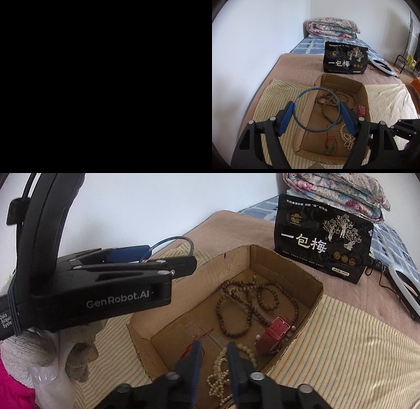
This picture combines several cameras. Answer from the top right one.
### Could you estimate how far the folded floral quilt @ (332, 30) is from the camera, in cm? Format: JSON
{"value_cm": 89.5}

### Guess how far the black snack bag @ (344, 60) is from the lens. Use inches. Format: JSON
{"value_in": 14.4}

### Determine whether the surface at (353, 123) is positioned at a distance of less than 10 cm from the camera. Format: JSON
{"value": true}

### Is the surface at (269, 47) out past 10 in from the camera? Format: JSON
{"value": true}

